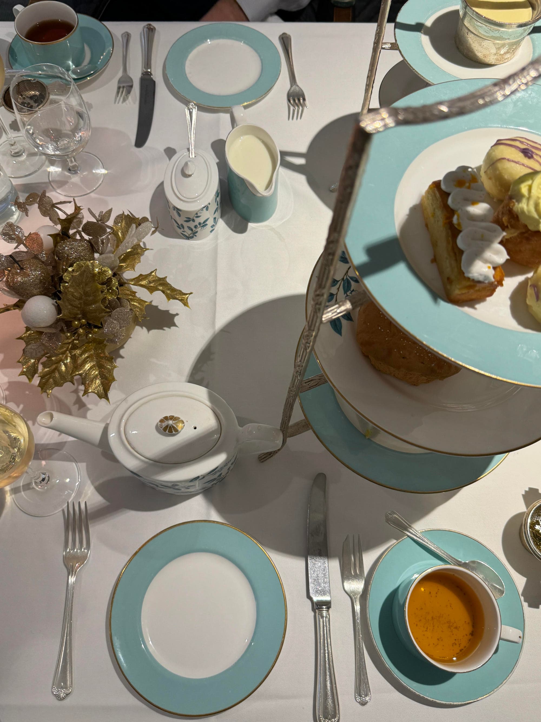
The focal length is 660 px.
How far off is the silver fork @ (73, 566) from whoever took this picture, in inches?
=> Roughly 22.8 in from the viewpoint.
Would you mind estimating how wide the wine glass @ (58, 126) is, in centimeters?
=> I'd estimate 7.0 cm.
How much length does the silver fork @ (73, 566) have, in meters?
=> I make the silver fork @ (73, 566) about 0.172 m.
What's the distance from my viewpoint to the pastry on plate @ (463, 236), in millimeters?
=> The depth is 420 mm.
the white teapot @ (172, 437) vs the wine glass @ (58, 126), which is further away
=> I'd go with the wine glass.
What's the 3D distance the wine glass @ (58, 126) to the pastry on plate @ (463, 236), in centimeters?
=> roughly 48.9 cm
